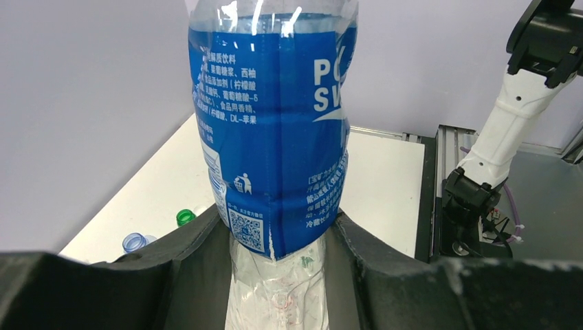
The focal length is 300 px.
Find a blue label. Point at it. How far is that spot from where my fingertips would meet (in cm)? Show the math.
Where the fingertips would meet: at (279, 202), depth ≈ 14.9 cm
Blue label: at (268, 77), depth ≈ 7.3 cm
Forward = object depth - fingertip depth = 7.3 - 14.9 = -7.6 cm
Right of the fingertips ≈ 0.0 cm
Down from the fingertips ≈ -3.9 cm
Total distance = √(forward² + right² + down²) = √((-7.6)² + 0.0² + (-3.9)²) = 8.5 cm
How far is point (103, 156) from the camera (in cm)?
68.7
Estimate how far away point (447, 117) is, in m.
0.795
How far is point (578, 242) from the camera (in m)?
0.566
